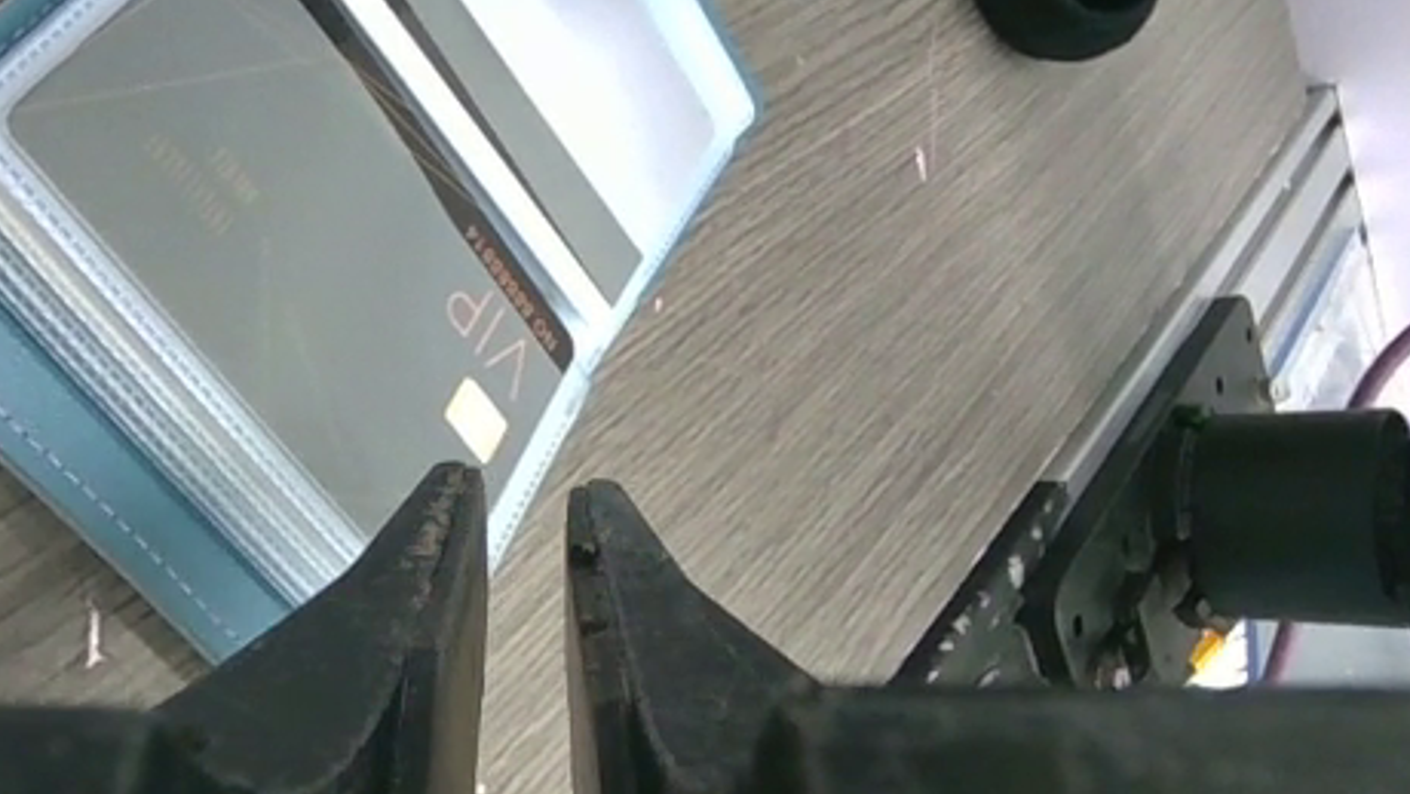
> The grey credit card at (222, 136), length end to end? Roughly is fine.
About 8 centimetres
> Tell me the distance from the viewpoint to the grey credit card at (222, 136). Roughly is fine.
About 16 centimetres
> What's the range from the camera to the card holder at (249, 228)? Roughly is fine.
About 17 centimetres
